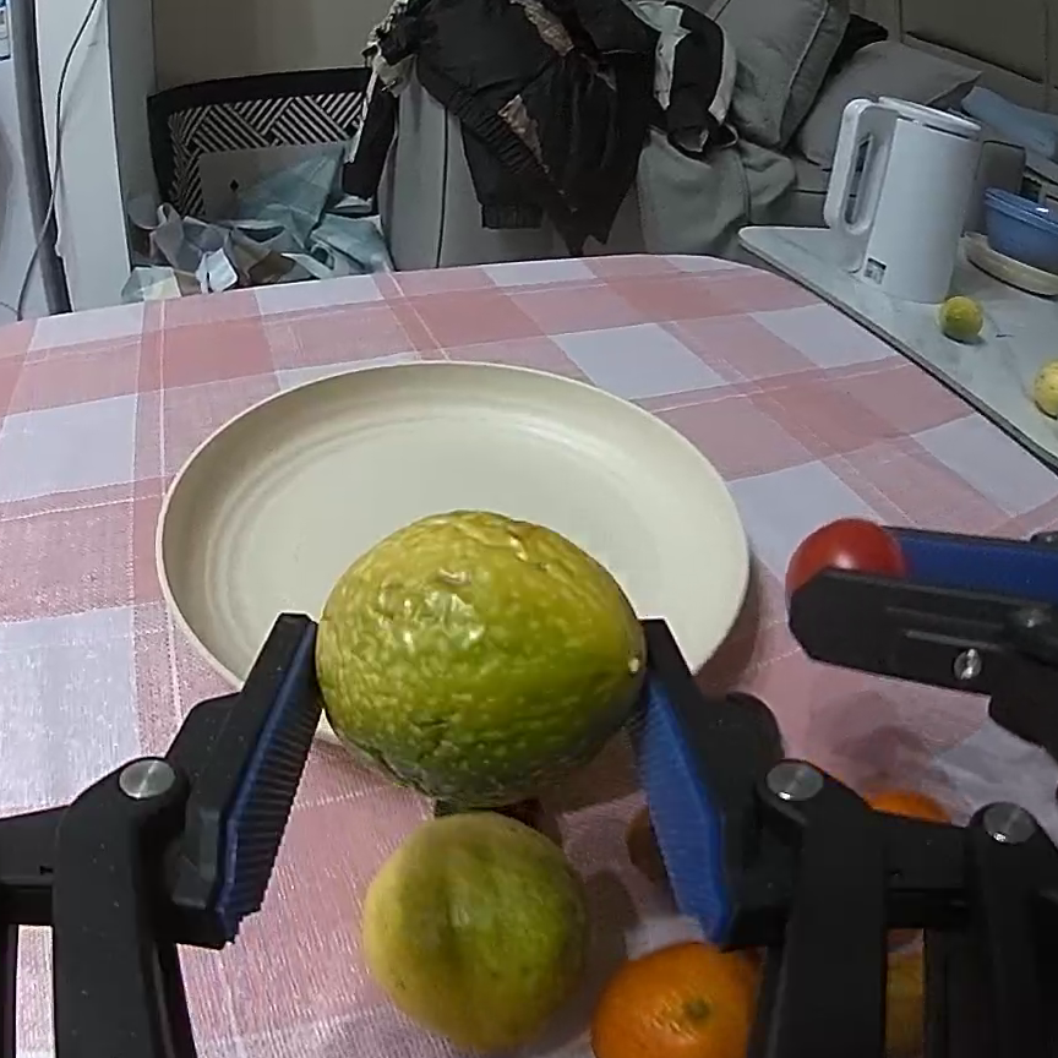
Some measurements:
To pick up the big green-yellow fruit at (480,656), how wide is it across?
Answer:
4.6 centimeters
Say which is nearer to the lens: the tomato at (855,546) or the big green-yellow fruit at (480,656).
Answer:
The big green-yellow fruit
Report the depth value at the wrinkled yellow fruit at (1052,386).
Answer:
52.0 centimeters
